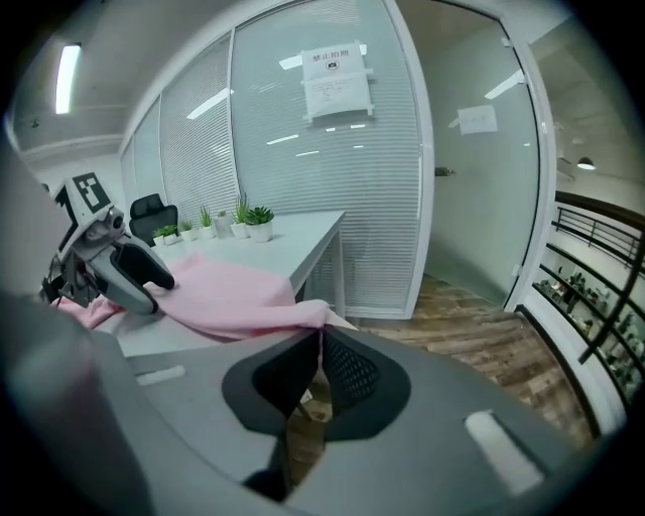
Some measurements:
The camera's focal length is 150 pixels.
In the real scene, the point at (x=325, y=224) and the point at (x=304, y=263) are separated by 10.0 inches, point to point.
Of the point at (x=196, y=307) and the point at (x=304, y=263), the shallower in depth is the point at (x=196, y=307).
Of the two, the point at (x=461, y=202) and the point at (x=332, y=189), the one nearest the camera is the point at (x=332, y=189).
